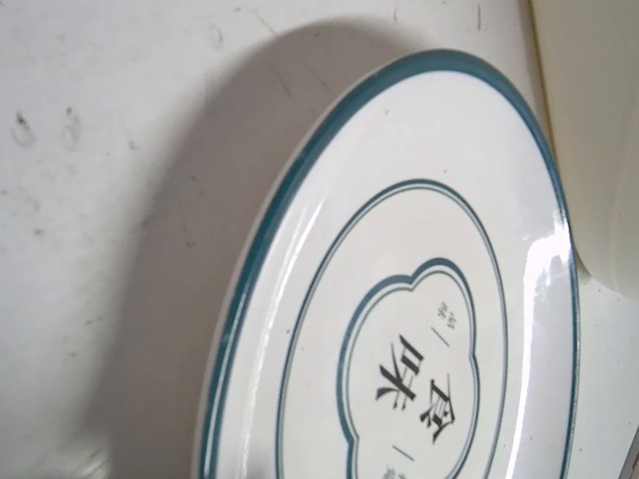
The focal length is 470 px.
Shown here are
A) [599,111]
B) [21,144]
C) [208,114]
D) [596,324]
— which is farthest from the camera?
[596,324]

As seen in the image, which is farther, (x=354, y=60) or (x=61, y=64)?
(x=354, y=60)

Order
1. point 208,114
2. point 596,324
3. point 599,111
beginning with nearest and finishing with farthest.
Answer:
point 208,114
point 599,111
point 596,324

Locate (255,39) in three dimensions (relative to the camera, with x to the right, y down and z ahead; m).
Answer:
(-0.014, -0.038, 0.098)

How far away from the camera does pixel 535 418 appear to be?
0.194 metres

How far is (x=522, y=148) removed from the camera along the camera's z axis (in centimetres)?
16.2

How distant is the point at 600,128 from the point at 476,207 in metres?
0.076

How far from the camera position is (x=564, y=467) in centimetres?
20.2

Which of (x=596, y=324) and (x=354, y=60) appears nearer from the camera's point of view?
(x=354, y=60)

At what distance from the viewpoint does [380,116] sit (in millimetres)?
112

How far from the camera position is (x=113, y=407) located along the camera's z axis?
0.254 feet

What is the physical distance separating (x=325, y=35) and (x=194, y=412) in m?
0.086

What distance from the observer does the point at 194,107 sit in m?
0.088

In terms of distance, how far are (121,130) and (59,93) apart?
0.035ft

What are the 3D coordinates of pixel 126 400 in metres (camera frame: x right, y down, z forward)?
(-0.035, 0.027, 0.079)

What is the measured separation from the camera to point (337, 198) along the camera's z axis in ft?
0.346

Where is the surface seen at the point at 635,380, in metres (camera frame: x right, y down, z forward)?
(0.213, 0.092, 0.349)

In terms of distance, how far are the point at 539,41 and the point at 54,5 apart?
0.593 ft

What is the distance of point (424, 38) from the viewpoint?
0.488ft

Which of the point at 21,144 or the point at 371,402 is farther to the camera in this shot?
the point at 371,402

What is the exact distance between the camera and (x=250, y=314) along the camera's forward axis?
8.5 centimetres

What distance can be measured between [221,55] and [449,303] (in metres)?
0.097

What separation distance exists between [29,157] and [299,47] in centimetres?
6.5
